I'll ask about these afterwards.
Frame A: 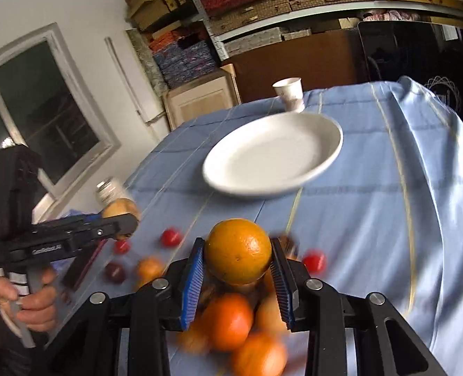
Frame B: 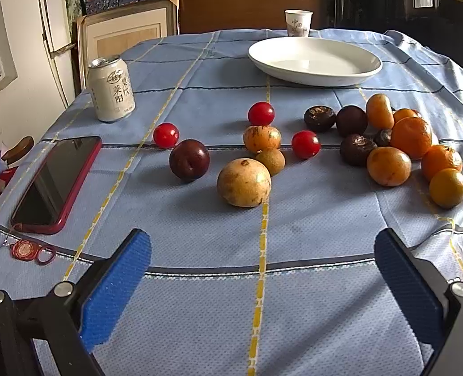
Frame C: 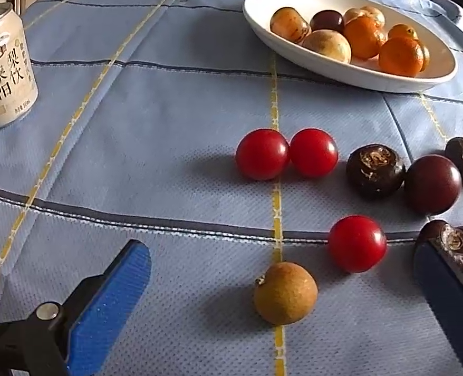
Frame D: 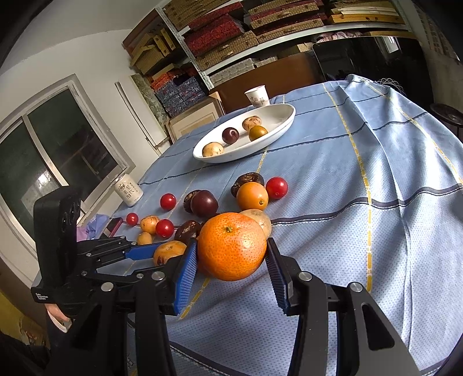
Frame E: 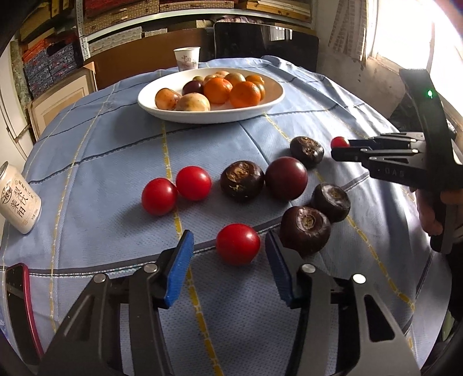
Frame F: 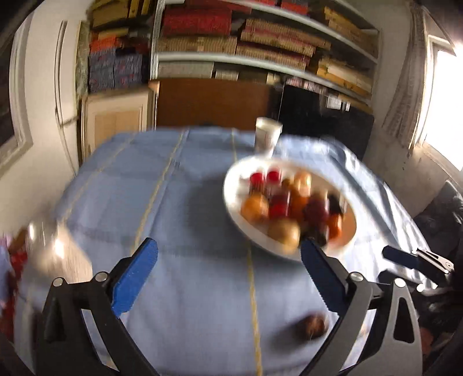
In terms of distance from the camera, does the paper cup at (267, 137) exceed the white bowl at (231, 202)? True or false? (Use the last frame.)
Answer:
true
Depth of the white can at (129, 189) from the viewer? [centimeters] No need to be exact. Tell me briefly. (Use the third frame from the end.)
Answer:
It's roughly 44 centimeters from the lens.
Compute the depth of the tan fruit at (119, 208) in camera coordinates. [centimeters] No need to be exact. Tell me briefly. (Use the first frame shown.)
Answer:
That's 19 centimeters.
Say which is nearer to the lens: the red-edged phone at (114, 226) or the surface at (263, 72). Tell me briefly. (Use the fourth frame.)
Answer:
The red-edged phone at (114, 226) is the nearer one.
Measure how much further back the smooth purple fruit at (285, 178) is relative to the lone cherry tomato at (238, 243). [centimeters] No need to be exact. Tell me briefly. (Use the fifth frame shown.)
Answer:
My estimate is 3 centimeters.
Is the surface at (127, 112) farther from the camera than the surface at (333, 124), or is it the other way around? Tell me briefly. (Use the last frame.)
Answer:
The more distant is the surface at (333, 124).
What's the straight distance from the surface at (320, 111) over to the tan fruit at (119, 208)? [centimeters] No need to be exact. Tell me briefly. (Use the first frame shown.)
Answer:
Estimated: 49 centimeters.
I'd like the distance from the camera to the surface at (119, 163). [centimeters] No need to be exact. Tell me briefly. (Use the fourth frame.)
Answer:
It's 136 centimeters away.
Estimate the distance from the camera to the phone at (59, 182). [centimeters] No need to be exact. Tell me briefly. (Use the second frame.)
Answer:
Somewhere near 27 centimeters.
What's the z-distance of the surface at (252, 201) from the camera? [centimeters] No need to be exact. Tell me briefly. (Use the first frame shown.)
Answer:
Somewhere near 33 centimeters.
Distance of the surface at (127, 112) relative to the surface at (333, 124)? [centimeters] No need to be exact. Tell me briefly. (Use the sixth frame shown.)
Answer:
The distance is about 154 centimeters.
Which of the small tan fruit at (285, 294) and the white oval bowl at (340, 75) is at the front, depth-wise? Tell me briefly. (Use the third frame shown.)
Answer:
The small tan fruit is nearer.
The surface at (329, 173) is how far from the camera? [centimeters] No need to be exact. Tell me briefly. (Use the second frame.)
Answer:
26 centimeters or so.
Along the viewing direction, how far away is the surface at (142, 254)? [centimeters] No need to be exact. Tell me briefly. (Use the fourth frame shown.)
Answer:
Roughly 19 centimeters.
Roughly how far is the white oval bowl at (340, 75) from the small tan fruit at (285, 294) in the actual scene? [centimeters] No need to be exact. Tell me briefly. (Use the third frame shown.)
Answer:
My estimate is 19 centimeters.
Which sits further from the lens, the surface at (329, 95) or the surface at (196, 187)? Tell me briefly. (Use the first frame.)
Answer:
That's the surface at (329, 95).
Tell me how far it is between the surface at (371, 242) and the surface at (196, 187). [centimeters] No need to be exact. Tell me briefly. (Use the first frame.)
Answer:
Best guess: 32 centimeters.
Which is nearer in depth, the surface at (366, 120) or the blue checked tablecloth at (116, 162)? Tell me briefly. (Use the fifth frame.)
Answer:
the blue checked tablecloth at (116, 162)
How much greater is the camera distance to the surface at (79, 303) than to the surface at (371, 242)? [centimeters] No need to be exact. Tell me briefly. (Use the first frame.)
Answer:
About 9 centimeters further away.
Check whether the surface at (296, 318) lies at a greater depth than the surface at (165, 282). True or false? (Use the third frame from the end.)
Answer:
true
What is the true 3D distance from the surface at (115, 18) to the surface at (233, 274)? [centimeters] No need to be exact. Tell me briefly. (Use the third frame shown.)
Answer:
Somewhere around 35 centimeters.
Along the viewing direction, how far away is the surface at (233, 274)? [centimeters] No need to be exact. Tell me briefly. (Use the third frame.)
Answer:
About 16 centimeters from the camera.
